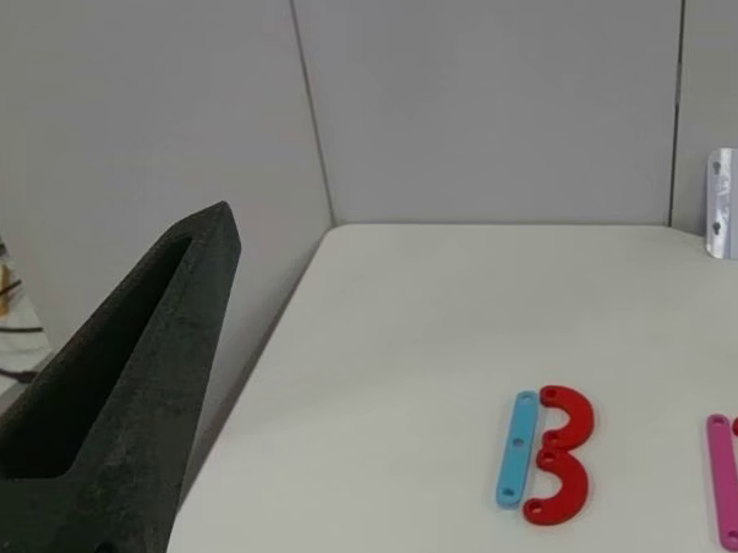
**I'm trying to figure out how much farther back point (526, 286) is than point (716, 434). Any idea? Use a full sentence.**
The extra depth of point (526, 286) over point (716, 434) is 21.4 cm.

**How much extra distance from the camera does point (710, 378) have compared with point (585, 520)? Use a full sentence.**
The camera's distance to point (710, 378) is greater than its distance to point (585, 520) by 8.8 cm.

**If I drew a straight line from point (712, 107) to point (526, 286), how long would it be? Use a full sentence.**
Between point (712, 107) and point (526, 286), the distance is 26.7 cm.

